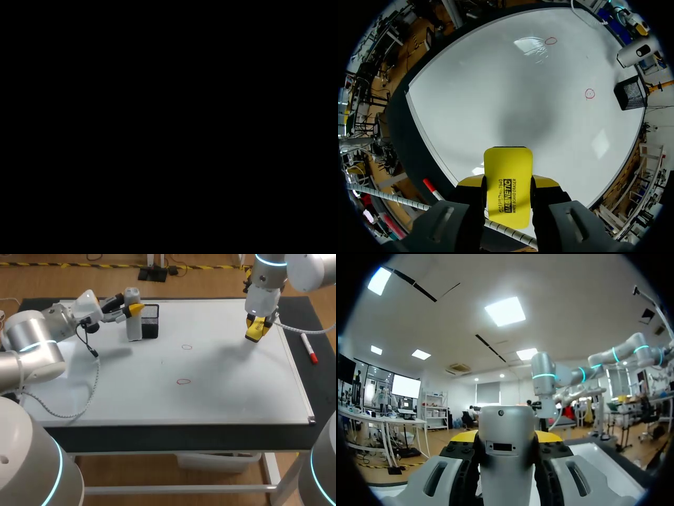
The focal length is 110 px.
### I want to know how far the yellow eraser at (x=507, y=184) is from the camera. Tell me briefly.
Close to 9.4 centimeters.

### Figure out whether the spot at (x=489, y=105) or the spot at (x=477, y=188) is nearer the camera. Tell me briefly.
The spot at (x=477, y=188) is closer.

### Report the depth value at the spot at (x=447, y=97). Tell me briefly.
Close to 19.5 centimeters.

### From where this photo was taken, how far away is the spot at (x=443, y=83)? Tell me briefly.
I'd say 19.6 centimeters.

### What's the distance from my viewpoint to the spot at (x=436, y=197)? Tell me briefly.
Looks like 18.8 centimeters.

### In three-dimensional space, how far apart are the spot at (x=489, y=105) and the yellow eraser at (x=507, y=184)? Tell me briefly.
The distance is about 14.1 centimeters.

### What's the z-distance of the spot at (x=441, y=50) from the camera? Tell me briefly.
Its depth is about 19.7 centimeters.

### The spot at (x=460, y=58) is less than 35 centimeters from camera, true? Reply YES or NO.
YES

